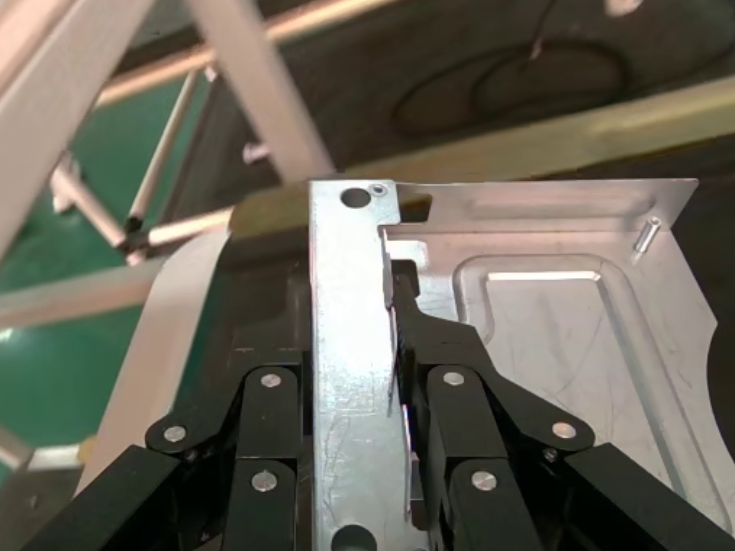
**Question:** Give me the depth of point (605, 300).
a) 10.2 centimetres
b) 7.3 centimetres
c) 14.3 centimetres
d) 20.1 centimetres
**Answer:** d) 20.1 centimetres

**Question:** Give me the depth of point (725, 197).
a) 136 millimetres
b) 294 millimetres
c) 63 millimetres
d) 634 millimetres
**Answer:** b) 294 millimetres

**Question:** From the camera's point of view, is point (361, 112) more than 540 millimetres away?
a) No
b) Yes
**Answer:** b) Yes

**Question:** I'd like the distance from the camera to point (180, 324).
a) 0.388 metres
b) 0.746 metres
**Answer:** a) 0.388 metres

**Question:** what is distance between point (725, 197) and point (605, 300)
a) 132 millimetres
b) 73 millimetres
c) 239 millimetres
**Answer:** a) 132 millimetres

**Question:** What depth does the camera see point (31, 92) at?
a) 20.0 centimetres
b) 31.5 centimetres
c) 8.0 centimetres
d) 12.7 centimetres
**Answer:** a) 20.0 centimetres

